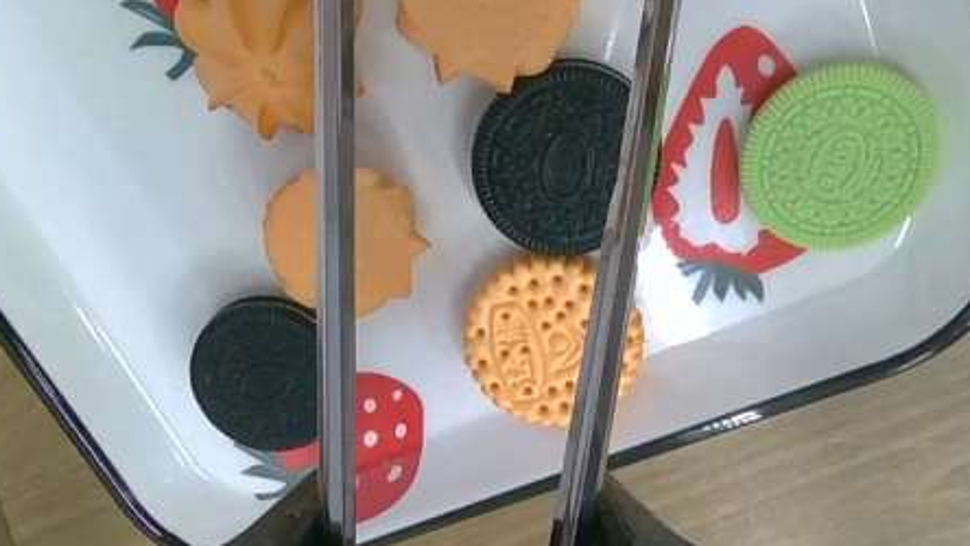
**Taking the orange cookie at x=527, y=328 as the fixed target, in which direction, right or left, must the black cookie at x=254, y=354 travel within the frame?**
right

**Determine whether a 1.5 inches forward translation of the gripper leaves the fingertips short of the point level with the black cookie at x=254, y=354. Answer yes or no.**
yes

